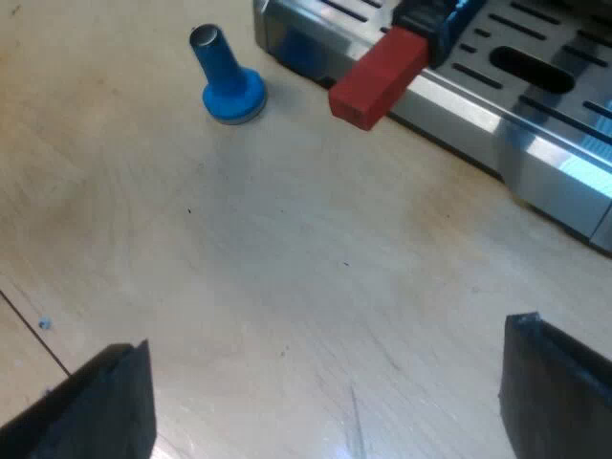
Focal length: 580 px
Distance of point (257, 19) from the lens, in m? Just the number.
0.455
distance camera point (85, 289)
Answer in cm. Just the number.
42.7
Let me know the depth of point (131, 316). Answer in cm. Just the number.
40.9
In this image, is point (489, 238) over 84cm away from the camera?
No
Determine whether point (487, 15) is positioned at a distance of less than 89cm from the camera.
Yes
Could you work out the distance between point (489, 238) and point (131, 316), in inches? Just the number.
9.8
